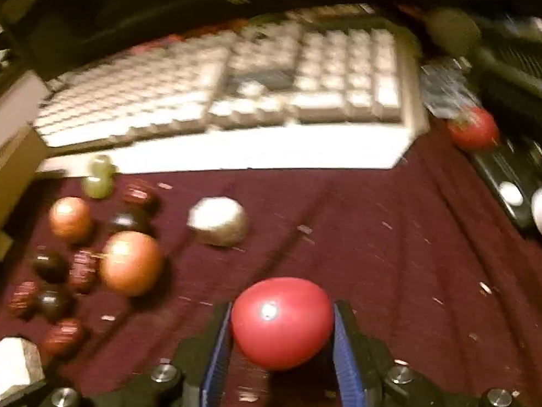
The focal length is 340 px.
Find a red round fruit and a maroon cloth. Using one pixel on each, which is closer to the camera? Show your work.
Red round fruit: pixel (281, 319), depth ≈ 9.9 cm
Maroon cloth: pixel (406, 242), depth ≈ 16.4 cm
Compare the depths: 9.9 < 16.4
Closer to the camera: red round fruit
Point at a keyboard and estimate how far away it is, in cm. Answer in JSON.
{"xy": [287, 93], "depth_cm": 23.1}
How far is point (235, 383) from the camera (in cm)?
14.1
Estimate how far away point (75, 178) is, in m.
0.281
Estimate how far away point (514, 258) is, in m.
0.135
